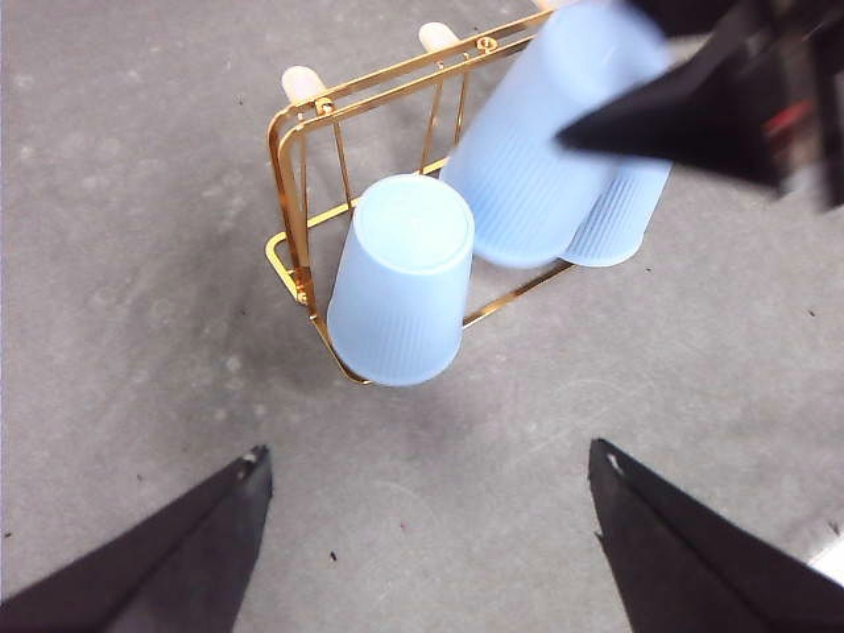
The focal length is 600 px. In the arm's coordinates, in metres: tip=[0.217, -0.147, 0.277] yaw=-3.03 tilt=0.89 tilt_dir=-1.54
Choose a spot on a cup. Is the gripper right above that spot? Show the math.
Cup: pixel (397, 306)
Where the gripper would land: (395, 593)
Error right in the picture: about -0.006 m
Error up in the picture: about 0.090 m
Picture right, in the arm's axes = (cos(yaw), sin(yaw)) = (cos(-3.03), sin(-3.03)) = (-0.994, -0.111)
Picture up, in the arm's axes = (-sin(yaw), cos(yaw)) = (0.111, -0.994)
Move = error right * picture right + error up * picture up = -0.006 * (-0.994, -0.111) + 0.090 * (0.111, -0.994) = (0.016, -0.089) m
New position = tip + move = (0.217, -0.147) + (0.016, -0.089) = (0.233, -0.236) m
Distance to move = sqrt(0.016^2 + (-0.089)^2) = 0.090 m
Lined up (within 0.02 m)? 0.090 >= 0.02, so no
